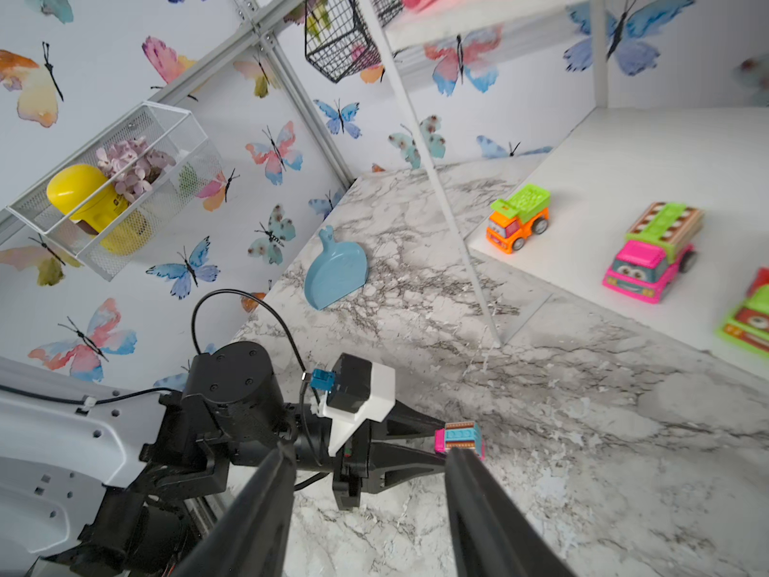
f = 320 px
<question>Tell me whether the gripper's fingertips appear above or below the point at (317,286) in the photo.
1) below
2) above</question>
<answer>1</answer>
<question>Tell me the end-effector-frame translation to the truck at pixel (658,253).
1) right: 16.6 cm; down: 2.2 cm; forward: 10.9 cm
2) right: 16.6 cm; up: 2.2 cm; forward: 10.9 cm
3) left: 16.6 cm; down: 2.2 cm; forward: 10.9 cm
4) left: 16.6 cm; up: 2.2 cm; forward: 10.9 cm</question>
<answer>2</answer>
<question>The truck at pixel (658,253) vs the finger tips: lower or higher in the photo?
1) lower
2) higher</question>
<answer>2</answer>
